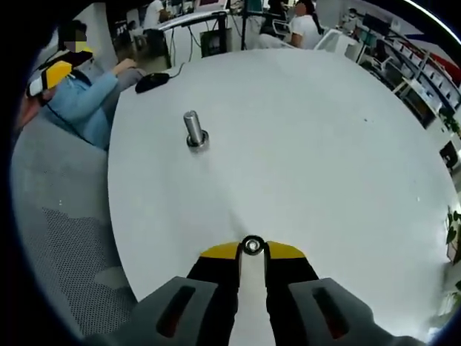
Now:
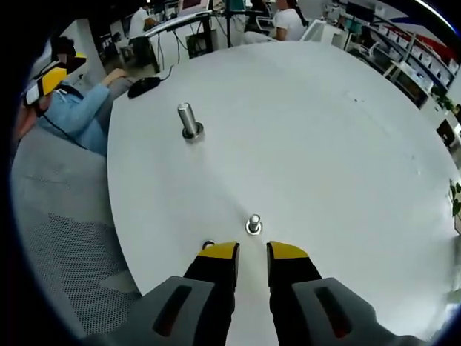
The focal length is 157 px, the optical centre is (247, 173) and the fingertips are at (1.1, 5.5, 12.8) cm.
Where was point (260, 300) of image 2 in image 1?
[257, 304]
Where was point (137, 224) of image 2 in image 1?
[135, 227]
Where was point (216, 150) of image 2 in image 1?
[220, 161]
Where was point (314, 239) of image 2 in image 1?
[314, 247]
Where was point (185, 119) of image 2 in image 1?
[191, 127]
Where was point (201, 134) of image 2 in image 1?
[207, 143]
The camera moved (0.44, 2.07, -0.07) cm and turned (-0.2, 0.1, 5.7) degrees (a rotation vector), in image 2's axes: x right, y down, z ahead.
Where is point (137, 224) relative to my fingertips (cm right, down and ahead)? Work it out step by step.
In image 1: (135, 227)
Lens distortion: too large to triangulate
Estimated depth ≈ 17.8 cm
Right of the camera ≈ -16.0 cm
Down from the camera ≈ 7.3 cm
From the fingertips = (right, down, depth) - fingertips = (-16.0, 7.3, 17.8) - (1.1, 5.5, 12.8) = (-17.1, 1.8, 5.0) cm
Between the fingers? no
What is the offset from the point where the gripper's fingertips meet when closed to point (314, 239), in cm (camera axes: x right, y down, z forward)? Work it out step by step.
In image 1: (314, 247)
Lens distortion: too large to triangulate
Estimated depth ≈ 17.1 cm
Right of the camera ≈ 8.4 cm
Down from the camera ≈ 8.2 cm
From the fingertips = (right, down, depth) - fingertips = (8.4, 8.2, 17.1) - (1.1, 5.5, 12.8) = (7.3, 2.7, 4.3) cm
Between the fingers? no
